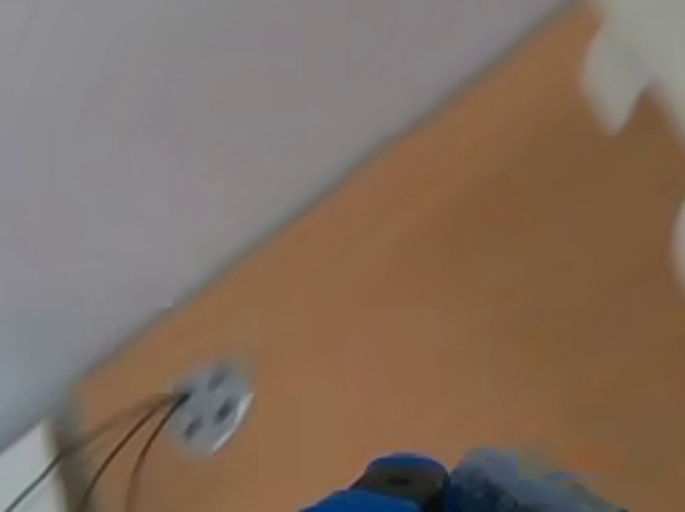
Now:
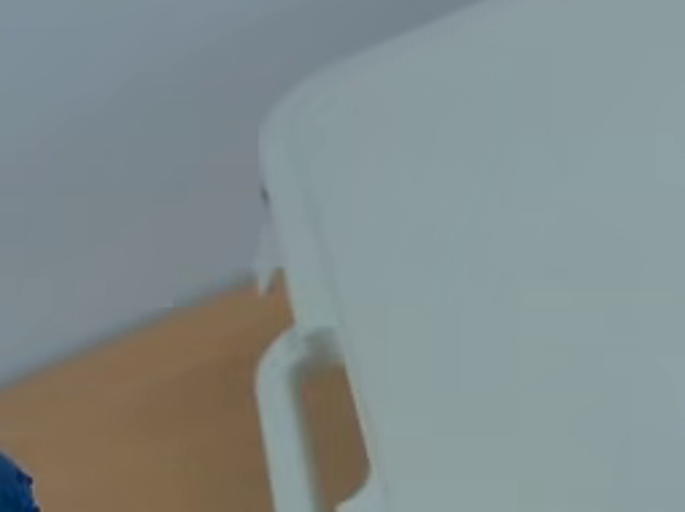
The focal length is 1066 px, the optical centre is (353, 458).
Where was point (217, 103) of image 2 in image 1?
out of view
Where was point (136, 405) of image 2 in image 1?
[381, 267]
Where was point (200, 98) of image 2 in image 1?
out of view
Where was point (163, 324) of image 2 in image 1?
[377, 161]
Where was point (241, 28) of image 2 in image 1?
out of view
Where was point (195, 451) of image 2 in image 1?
[474, 308]
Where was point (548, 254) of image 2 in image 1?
out of view
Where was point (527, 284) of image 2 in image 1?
out of view
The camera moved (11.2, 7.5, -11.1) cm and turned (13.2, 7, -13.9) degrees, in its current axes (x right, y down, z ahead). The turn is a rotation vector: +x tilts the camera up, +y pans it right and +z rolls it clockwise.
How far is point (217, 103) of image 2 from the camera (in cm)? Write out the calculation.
Same point in image 1: out of view, so can't triangulate
Estimated depth ~ 77.6 cm
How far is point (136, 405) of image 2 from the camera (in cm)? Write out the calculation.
Same point in image 1: (381, 267)
Lens distortion: small
Corrected for the turn = (381, 267) rotated by (-13.2, -7, 13.9) degrees = (267, 509)
Parallax in x = 267 - 136 = 131 px
Pixels from centre = 267 - 353 = -86 px
Depth = (focal length * move right - pixels from centre * move ahead) / parallax = (1066 * 11.2 - (-86) * (-11.1)) / 131 = (11939.2 - 954.6) / 131 = 10984.6 / 131 = 83.9 cm
